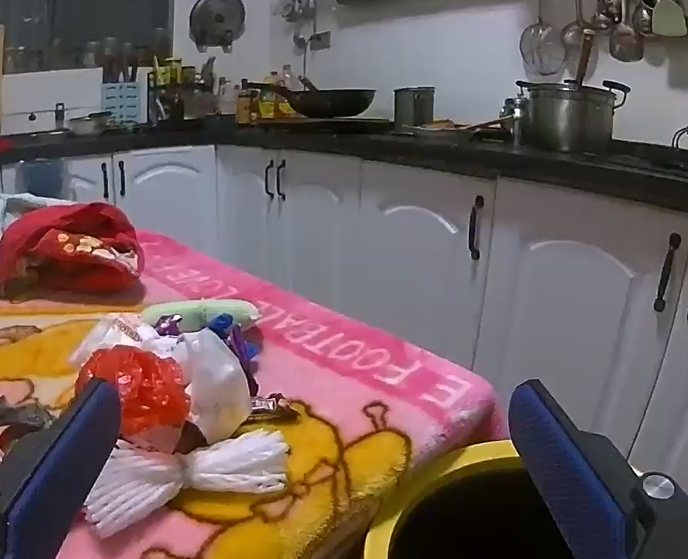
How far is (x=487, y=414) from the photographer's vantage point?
16.74 inches

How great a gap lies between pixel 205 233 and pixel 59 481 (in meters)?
1.799

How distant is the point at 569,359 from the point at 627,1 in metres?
0.963

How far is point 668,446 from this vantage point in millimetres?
655

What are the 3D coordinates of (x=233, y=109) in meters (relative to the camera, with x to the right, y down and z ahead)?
(-0.537, -0.833, 2.194)

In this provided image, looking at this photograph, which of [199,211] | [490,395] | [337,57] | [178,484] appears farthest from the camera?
[337,57]

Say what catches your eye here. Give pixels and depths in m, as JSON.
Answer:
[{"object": "yellow-rimmed black bin", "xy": [468, 454], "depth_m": 0.399}, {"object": "red bag", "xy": [137, 388], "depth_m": 0.258}, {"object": "black counter", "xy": [670, 186], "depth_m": 0.589}]

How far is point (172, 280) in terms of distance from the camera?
25.76 inches

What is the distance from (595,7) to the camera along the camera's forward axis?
1.050m

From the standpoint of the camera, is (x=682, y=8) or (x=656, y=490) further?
(x=682, y=8)

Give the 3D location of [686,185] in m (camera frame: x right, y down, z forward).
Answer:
(0.514, -0.130, 0.569)

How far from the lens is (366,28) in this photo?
177.3 centimetres

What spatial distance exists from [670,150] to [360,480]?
3.643ft

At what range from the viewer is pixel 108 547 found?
8.72 inches

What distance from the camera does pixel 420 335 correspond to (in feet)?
3.628

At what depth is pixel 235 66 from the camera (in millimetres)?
2216

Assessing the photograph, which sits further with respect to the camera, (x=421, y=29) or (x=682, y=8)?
(x=421, y=29)

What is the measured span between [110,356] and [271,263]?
4.344ft
